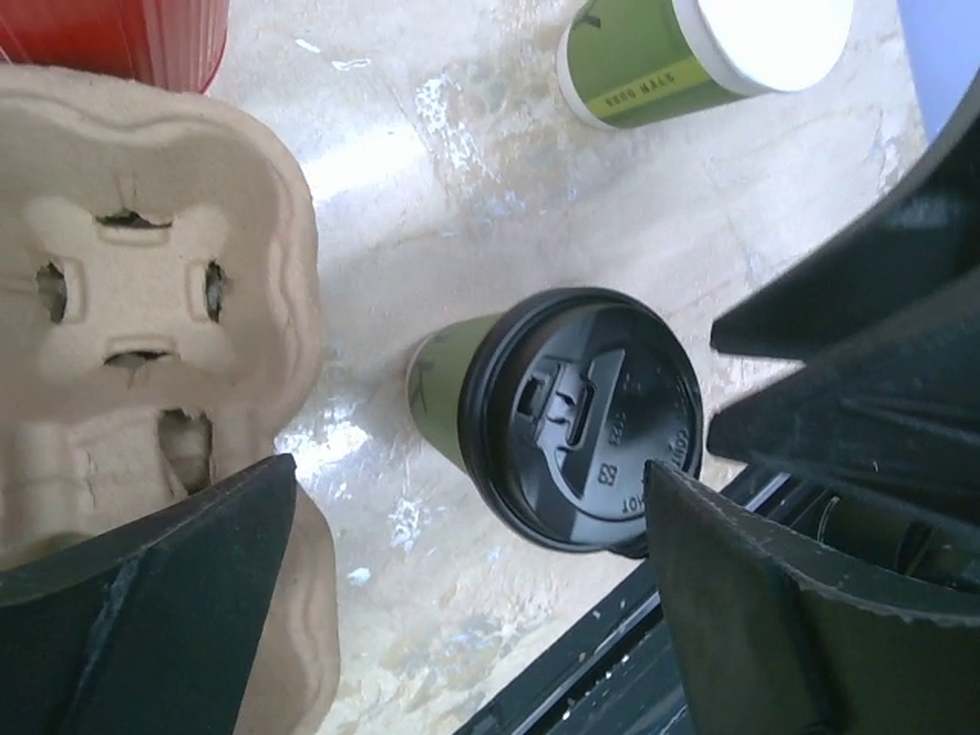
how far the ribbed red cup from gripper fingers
5.8 inches.
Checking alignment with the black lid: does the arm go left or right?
Right.
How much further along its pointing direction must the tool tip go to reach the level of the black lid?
1.5 inches.
